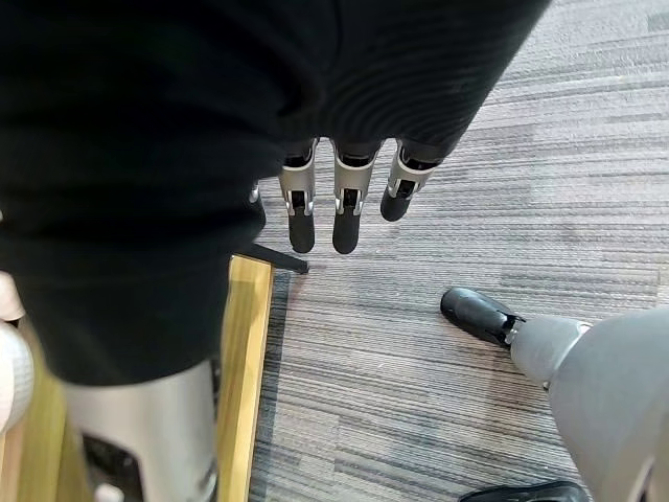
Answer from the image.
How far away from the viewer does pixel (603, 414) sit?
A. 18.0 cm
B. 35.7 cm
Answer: A.
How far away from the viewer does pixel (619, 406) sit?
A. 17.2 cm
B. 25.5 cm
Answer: A.
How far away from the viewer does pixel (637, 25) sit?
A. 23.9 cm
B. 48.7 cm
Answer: B.
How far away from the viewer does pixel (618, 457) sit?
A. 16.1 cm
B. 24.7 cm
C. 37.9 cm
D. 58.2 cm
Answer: A.
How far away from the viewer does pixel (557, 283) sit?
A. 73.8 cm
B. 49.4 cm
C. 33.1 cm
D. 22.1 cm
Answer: B.
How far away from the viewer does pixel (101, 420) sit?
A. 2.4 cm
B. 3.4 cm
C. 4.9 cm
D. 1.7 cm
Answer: C.
